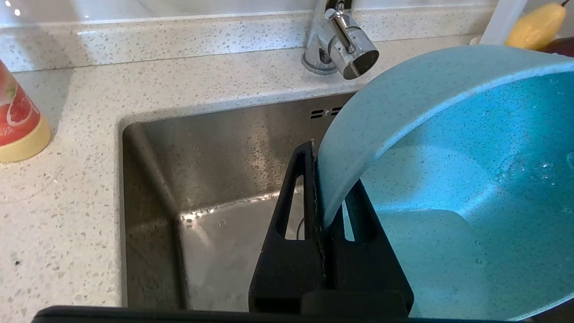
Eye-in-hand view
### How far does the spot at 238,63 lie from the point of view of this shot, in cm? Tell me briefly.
The spot at 238,63 appears at a camera distance of 37.7 cm.

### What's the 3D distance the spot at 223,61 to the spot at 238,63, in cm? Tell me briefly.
The straight-line distance between the spot at 223,61 and the spot at 238,63 is 1.9 cm.

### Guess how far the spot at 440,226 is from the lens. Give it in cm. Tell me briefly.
The distance between the lens and the spot at 440,226 is 15.2 cm.

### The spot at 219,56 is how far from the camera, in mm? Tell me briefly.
Measured from the camera, the spot at 219,56 is 380 mm away.

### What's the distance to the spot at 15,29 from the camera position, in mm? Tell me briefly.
The distance from the camera to the spot at 15,29 is 295 mm.

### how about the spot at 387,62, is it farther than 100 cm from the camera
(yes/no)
No.

